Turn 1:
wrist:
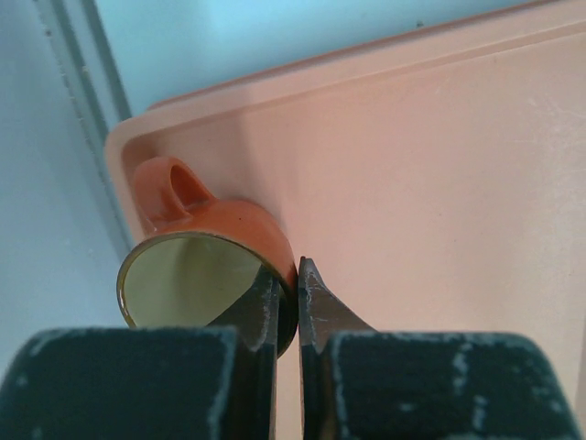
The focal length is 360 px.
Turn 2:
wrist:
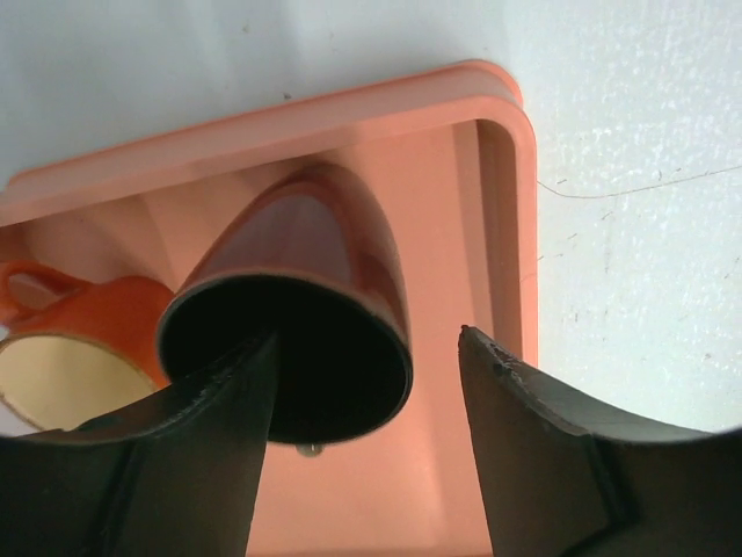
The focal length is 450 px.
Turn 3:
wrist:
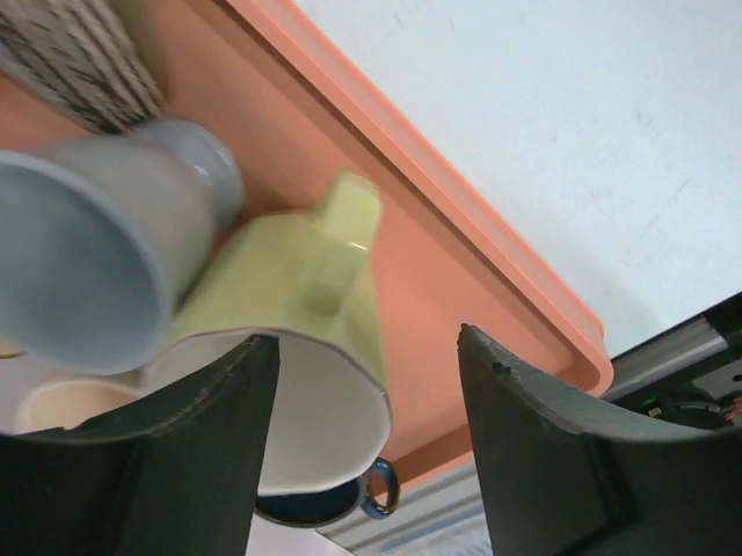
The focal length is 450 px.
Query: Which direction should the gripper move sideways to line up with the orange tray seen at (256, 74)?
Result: left
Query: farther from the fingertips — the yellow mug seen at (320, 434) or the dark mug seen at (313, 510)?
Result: dark mug
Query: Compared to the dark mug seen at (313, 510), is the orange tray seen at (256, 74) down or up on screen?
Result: up
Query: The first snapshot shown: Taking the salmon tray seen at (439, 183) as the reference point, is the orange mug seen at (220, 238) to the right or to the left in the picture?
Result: left
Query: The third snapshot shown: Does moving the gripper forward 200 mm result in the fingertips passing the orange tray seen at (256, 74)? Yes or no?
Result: Yes
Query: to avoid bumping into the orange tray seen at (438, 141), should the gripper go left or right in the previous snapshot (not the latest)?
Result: left
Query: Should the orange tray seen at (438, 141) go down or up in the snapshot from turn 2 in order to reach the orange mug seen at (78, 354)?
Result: down
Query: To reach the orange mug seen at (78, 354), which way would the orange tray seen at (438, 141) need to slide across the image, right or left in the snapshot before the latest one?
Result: left
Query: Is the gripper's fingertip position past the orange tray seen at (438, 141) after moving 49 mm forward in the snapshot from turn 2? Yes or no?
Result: No
